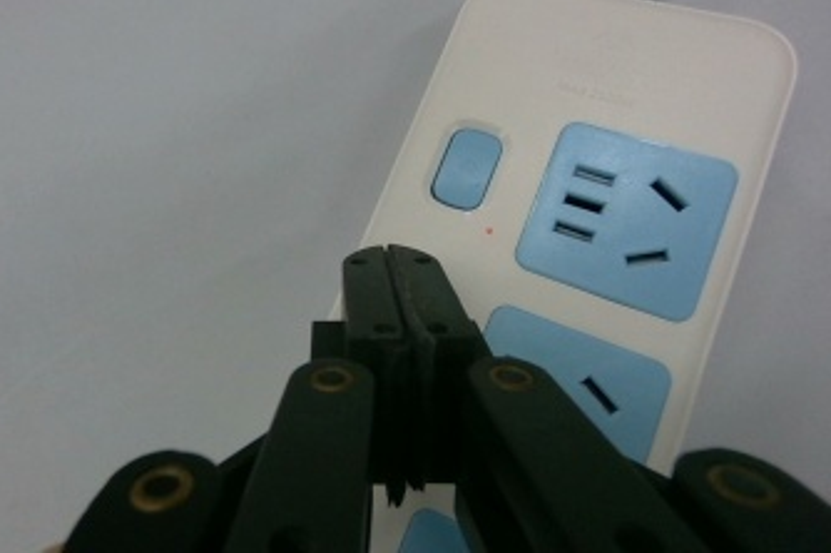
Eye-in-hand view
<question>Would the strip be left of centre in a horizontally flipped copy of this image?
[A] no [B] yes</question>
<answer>B</answer>
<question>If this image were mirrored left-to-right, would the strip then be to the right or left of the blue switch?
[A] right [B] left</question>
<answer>B</answer>
